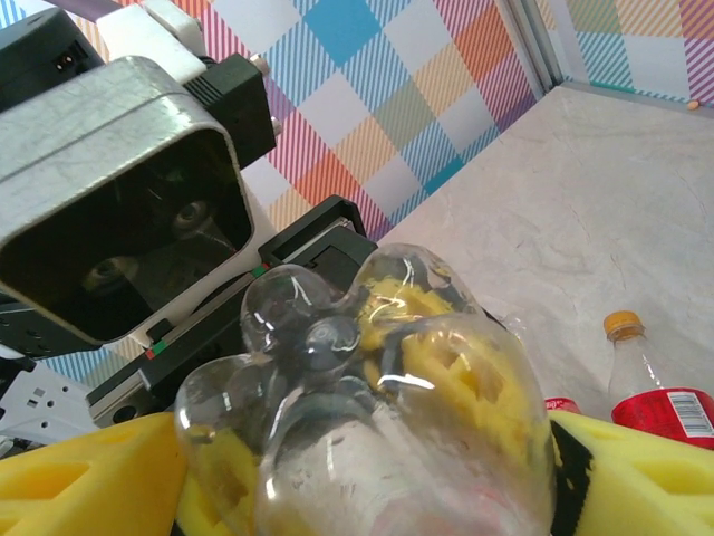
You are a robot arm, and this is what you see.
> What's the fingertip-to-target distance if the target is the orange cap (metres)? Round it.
about 0.39 metres
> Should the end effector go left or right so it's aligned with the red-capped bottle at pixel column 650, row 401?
right
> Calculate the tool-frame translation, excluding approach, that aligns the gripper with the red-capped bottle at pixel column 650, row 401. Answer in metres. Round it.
0.22 metres right, 0.16 metres down
